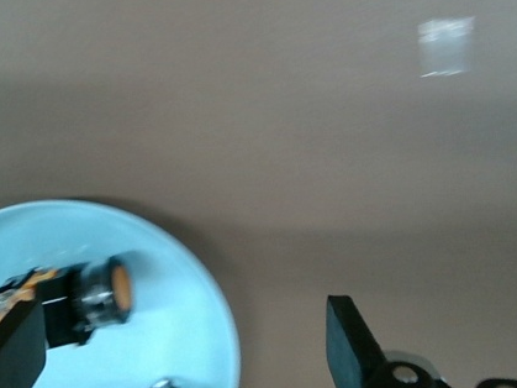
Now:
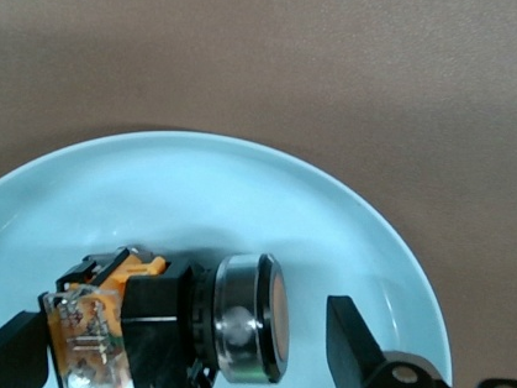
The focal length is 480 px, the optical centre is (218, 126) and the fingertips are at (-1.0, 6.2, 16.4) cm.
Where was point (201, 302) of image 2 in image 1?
[75, 287]
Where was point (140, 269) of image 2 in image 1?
[42, 277]
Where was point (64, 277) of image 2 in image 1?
out of view
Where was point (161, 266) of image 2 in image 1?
[53, 273]
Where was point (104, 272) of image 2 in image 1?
[20, 283]
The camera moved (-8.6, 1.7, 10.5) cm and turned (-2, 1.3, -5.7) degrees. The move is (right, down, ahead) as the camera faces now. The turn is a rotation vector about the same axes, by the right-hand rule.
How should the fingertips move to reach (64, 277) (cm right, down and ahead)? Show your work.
Match in image 1: out of view, so can't triangulate
Depth by eye ~ 14.6 cm
Right of the camera = (x - centre x) * depth / focal length = (64 - 218) * 14.6 / 480 = -4.7 cm
Down from the camera = (y - centre y) * depth / focal length = (277 - 126) * 14.6 / 480 = 4.6 cm
Offset = (right, down, depth) - fingertips = (-4.7, 4.6, 14.6) - (-1.0, 6.2, 16.4) = (-3.7, -1.6, -1.8) cm
Between the fingers? no
